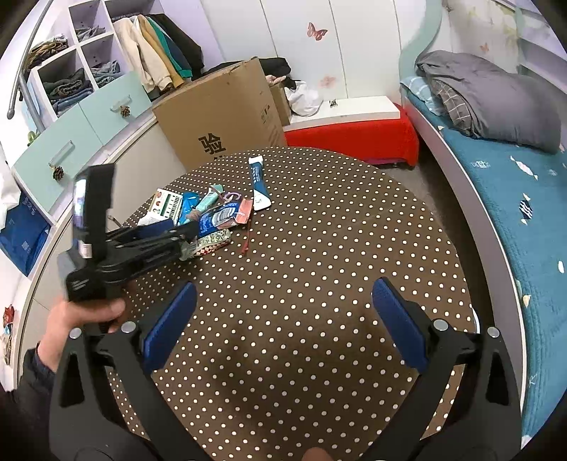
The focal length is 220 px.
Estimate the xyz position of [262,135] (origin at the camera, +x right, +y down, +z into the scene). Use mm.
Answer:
(-91, -333, 828)

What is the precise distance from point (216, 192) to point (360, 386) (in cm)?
30.3

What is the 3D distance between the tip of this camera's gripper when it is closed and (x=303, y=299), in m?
0.064

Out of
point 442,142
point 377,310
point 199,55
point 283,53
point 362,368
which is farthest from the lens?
point 283,53

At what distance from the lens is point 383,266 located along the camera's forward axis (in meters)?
0.178

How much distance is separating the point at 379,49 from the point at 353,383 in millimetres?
1514

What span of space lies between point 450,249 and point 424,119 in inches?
42.21

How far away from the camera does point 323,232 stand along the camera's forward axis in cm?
22.2

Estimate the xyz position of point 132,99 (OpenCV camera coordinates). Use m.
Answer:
(-0.709, -0.554, 0.714)

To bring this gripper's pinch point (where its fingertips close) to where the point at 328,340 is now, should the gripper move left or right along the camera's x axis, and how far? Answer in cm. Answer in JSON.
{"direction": "right", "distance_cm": 3.3}

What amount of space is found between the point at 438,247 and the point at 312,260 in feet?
0.412

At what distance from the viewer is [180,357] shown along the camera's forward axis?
0.165 meters

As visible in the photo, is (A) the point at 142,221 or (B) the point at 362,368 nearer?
(B) the point at 362,368

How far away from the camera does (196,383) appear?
144 mm

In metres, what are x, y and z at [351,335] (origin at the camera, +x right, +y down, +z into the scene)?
(0.052, 0.091, 0.148)

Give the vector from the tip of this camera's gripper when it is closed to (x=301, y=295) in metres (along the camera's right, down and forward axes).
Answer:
(0.014, 0.031, 0.055)

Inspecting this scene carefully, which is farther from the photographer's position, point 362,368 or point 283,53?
point 283,53

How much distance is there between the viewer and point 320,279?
0.620 ft

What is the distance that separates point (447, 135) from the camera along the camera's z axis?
0.706 meters

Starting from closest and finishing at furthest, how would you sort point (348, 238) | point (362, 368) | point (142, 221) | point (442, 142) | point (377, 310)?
point (377, 310), point (362, 368), point (348, 238), point (142, 221), point (442, 142)

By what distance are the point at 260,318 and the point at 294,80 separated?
53.16 inches

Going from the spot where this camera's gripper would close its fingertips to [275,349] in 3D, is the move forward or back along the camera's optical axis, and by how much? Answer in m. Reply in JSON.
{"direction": "forward", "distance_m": 0.027}

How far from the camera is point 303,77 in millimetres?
1194

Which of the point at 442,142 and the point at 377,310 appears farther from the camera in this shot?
the point at 442,142

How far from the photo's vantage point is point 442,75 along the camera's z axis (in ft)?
2.265

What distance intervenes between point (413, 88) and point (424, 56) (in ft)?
0.811

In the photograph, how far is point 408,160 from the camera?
114.1cm
